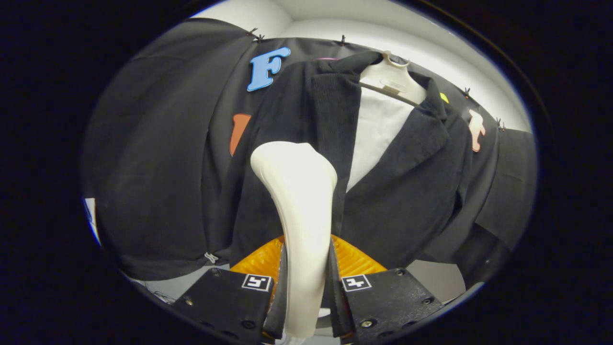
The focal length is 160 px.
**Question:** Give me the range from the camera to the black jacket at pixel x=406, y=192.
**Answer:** approx. 18.0 centimeters

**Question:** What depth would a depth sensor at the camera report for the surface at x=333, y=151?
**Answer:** approx. 19.0 centimeters

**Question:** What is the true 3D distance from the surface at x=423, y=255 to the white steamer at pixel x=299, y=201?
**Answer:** approx. 24.8 centimeters

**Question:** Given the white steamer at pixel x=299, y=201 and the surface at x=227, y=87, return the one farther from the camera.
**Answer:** the surface at x=227, y=87

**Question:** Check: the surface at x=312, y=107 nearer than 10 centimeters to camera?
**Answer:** no

